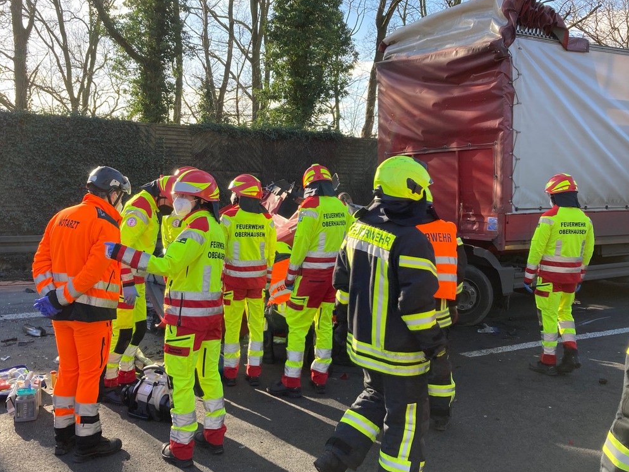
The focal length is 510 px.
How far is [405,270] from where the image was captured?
284 cm

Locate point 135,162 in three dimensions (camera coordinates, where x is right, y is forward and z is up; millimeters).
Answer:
(-4792, 13392, 1974)

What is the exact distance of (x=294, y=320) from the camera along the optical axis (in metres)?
4.93

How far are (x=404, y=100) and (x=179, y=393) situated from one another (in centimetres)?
599

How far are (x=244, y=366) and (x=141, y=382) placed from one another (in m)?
1.55

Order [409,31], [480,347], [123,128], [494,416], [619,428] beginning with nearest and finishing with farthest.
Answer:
[619,428] → [494,416] → [480,347] → [409,31] → [123,128]

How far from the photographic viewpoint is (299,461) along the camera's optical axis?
3608 millimetres

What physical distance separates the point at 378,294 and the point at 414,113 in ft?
17.7

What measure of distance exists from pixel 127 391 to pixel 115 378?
37 cm

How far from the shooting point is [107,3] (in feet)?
56.1

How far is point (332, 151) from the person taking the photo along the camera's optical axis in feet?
53.7

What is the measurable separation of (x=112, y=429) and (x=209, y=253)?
5.74 ft

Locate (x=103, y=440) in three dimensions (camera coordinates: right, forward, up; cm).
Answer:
(-154, 360, -149)

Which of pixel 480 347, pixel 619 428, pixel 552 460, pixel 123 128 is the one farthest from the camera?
pixel 123 128

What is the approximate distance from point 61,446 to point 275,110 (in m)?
14.9

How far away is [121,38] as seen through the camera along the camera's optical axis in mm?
16552

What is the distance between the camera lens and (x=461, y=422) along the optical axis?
4327 millimetres

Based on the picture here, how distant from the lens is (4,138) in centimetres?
1157

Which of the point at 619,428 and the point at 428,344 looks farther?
the point at 428,344

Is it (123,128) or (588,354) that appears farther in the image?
(123,128)

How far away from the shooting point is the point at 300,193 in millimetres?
8882

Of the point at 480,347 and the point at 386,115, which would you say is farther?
the point at 386,115

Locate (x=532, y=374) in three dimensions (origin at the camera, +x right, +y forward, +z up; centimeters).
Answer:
(234, 552, -149)
